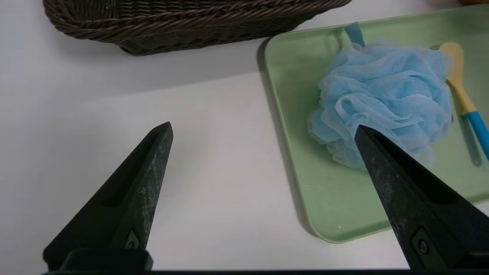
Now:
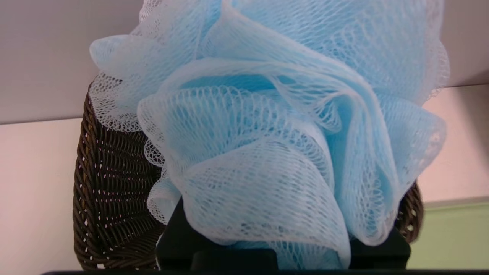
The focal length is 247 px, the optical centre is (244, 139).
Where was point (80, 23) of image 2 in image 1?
out of view
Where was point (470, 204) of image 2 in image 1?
[403, 23]
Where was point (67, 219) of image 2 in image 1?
[31, 57]
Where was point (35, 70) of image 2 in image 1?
out of view
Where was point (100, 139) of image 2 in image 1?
out of view
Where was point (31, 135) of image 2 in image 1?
out of view
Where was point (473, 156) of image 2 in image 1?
out of view
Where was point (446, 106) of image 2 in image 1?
out of view
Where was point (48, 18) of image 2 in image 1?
out of view
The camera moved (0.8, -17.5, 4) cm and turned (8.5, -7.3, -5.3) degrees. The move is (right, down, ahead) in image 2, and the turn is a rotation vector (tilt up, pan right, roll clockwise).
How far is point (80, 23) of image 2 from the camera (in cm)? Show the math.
Same point in image 1: out of view, so can't triangulate
Estimated depth ≈ 21.0 cm
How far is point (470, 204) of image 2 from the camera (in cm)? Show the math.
Same point in image 1: (403, 23)
Lens distortion: small
Without the rotation = (403, 23) rotated by (-8.5, 7.3, 5.3) degrees = (450, 73)
Disparity in y = 73 − 204 = -131 px
Pixels from centre = 73 − 139 = -66 px
Depth = (focal length × move down − pixels from centre × move ahead) ÷ disparity = (247 × (-17.5) − (-66) × 4) ÷ (-131) = (-4322.5 − (-264)) ÷ (-131) = -4058.5 ÷ (-131) = 31.0 cm
